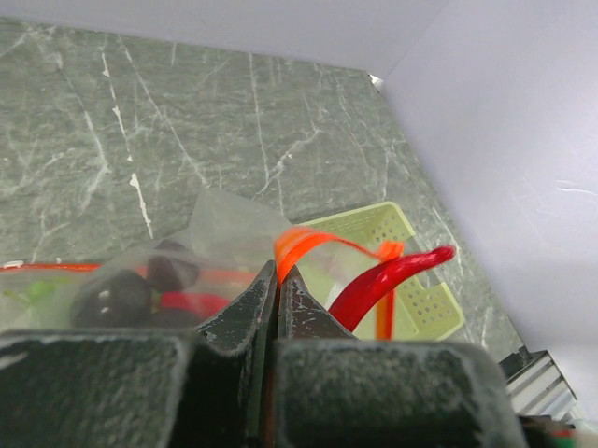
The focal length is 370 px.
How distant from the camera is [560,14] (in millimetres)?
613

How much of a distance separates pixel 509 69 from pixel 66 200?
30.33 inches

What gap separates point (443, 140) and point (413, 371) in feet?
2.85

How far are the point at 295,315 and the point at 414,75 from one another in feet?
2.95

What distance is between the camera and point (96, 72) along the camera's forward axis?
530 millimetres

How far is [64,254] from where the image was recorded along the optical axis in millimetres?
396

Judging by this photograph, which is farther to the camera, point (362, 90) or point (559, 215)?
point (362, 90)

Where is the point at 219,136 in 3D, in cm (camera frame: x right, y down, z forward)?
(-12.5, -14.3, 58.0)

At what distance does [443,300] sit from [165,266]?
1.262ft

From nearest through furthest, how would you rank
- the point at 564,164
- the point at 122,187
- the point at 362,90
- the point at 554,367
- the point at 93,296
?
the point at 93,296
the point at 122,187
the point at 564,164
the point at 554,367
the point at 362,90

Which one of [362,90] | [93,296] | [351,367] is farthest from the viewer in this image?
[362,90]

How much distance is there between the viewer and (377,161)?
0.74m

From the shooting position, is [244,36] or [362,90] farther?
[362,90]

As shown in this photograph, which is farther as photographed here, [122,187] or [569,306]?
[569,306]

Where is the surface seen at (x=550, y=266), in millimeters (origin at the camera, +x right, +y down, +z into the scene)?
(471, 74, 674)

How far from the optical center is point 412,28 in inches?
31.85

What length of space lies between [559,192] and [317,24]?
551 mm

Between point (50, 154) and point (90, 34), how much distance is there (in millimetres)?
241

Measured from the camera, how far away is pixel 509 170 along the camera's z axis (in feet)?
2.33

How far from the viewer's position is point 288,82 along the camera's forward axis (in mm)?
733

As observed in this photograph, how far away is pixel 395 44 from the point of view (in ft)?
2.76

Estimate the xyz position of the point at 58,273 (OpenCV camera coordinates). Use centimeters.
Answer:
(-24.7, 4.8, 37.3)

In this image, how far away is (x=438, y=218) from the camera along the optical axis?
75.1 centimetres
